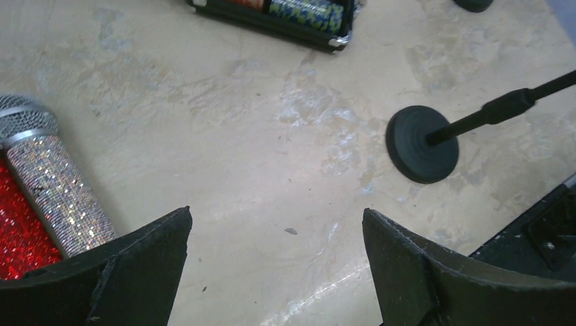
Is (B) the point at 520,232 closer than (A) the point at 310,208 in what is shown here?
No

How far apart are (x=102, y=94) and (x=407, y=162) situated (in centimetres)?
36.5

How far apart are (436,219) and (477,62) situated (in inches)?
11.13

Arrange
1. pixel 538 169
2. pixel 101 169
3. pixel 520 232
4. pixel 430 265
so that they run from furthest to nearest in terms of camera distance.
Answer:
pixel 538 169
pixel 520 232
pixel 101 169
pixel 430 265

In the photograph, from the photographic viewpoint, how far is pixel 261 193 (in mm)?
329

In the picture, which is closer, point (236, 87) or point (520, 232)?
point (236, 87)

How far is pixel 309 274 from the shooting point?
1.055ft

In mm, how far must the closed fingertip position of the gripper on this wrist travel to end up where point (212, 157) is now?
196

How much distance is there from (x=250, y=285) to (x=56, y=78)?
0.30 meters

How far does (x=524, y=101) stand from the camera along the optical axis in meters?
0.26

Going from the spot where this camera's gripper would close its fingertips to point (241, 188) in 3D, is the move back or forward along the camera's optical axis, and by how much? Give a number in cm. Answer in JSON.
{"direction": "forward", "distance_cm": 17.6}

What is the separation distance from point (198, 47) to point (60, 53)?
142mm

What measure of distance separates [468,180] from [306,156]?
9.58 inches

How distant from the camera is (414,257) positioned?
0.289ft

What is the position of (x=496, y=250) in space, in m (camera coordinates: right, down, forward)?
(0.277, 0.115, 0.392)

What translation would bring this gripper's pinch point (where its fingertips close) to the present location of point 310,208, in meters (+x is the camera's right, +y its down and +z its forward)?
(0.029, 0.025, 0.192)

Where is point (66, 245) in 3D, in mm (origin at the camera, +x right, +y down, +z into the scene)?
(-188, 66, 239)

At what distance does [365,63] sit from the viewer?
413 mm

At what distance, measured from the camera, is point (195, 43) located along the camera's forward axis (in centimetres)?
35.1

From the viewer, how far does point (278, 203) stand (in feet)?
1.09

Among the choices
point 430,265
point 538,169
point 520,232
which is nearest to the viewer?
point 430,265

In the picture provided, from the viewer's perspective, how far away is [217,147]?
328 millimetres

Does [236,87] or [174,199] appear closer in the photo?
[174,199]

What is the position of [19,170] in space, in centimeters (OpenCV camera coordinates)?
(-22.8, 0.4, 24.1)

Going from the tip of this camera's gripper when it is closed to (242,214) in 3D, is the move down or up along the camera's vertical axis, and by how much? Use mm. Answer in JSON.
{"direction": "down", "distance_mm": 29}

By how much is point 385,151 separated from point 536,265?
0.875ft

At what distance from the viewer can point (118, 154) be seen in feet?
0.98
